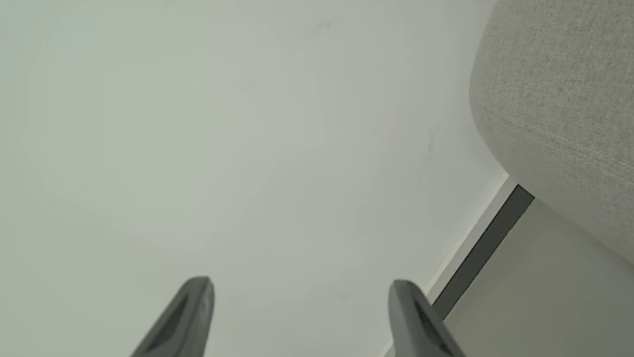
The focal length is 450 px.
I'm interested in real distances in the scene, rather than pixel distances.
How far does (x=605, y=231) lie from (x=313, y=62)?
0.442 meters

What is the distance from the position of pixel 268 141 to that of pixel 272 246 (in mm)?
172

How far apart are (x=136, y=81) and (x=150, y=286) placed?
12.67 inches

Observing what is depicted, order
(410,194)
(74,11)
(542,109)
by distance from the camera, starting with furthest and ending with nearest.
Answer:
1. (410,194)
2. (74,11)
3. (542,109)

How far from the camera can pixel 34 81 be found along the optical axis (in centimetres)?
59.7

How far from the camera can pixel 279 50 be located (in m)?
0.627

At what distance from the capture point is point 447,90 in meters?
0.674

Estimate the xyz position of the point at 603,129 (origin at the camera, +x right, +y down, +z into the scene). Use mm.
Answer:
(155, -26, 250)

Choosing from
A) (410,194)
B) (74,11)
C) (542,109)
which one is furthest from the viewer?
(410,194)

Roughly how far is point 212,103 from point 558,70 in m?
0.454

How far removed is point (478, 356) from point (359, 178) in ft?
1.154

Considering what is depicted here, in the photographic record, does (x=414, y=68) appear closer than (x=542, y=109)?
No

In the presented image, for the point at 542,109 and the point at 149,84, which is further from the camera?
the point at 149,84

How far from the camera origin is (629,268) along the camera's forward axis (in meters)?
0.543

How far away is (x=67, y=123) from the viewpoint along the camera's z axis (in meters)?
0.619

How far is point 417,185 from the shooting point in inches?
28.17

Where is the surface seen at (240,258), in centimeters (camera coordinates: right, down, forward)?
(-12.7, 13.0, 71.8)

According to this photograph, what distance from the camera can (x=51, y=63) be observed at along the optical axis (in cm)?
59.4

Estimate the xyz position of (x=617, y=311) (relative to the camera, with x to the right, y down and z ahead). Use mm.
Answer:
(372, 162, 528)

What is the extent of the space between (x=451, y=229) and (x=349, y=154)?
0.735ft

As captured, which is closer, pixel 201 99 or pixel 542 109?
pixel 542 109

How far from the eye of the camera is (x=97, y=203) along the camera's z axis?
0.659m

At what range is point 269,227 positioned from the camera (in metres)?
0.708
